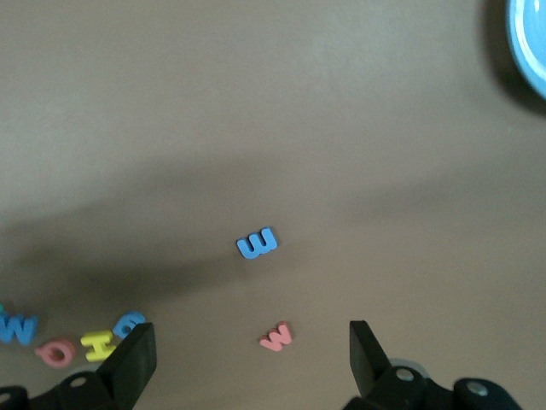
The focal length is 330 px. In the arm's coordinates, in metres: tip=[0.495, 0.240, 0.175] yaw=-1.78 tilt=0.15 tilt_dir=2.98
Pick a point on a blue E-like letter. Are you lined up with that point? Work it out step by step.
Blue E-like letter: at (257, 244)
Spot straight below the gripper: (261, 218)
Offset right in the picture ≈ -0.004 m
Offset up in the picture ≈ -0.025 m
Picture right, in the arm's axes = (cos(yaw), sin(yaw)) = (cos(-1.78), sin(-1.78)) = (-0.208, -0.978)
Picture up, in the arm's axes = (-sin(yaw), cos(yaw)) = (0.978, -0.208)
Move = offset right × picture right + offset up × picture up = -0.004 × (-0.208, -0.978) + (-0.025) × (0.978, -0.208) = (-0.024, 0.009) m
Target = tip + move = (0.495, 0.240) + (-0.024, 0.009) = (0.471, 0.249) m
Length of the move = √((-0.024)² + 0.009²) = 0.026 m
Lined up (within 0.02 m)? 0.026 ≥ 0.02, so no
